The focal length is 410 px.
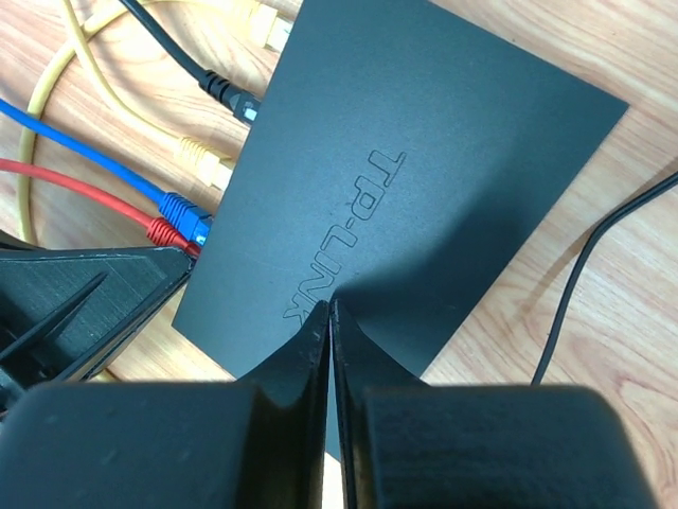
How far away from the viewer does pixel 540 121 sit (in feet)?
0.36

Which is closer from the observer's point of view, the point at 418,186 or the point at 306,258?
the point at 418,186

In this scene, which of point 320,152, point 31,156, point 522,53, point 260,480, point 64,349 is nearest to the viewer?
point 260,480

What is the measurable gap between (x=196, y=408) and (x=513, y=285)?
139mm

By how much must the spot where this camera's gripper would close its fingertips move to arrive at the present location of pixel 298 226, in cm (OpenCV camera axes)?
(-1.2, -3.0, -0.3)

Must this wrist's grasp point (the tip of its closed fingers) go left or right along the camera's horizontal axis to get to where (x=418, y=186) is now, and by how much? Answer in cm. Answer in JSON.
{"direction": "right", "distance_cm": 2.7}

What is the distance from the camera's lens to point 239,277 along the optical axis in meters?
0.16

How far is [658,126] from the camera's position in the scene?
0.12m

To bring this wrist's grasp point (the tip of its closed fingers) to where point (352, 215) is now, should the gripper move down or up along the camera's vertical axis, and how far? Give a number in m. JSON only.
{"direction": "up", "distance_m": 0.033}

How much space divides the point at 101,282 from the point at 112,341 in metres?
0.03

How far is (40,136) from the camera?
223 millimetres

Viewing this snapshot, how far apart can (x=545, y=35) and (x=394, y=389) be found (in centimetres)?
13.8

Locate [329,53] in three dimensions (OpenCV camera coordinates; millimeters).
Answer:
(-1, -62, 128)

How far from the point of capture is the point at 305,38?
130 millimetres

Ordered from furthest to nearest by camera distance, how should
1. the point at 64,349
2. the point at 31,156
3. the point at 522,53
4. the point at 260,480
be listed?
the point at 31,156, the point at 64,349, the point at 522,53, the point at 260,480

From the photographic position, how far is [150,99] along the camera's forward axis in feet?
0.62

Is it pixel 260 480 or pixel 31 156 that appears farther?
pixel 31 156

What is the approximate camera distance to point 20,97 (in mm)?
222

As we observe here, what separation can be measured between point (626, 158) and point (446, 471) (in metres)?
0.14

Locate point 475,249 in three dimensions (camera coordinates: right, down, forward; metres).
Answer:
(0.043, -0.001, 0.126)

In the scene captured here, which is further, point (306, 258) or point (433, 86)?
point (306, 258)

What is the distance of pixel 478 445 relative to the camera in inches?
1.21

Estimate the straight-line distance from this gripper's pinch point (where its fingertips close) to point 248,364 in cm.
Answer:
4.8

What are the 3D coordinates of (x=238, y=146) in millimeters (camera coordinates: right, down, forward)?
(-41, -46, 178)

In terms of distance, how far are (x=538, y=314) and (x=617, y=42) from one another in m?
0.09

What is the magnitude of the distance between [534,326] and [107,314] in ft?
0.56

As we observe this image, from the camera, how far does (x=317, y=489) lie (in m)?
0.07
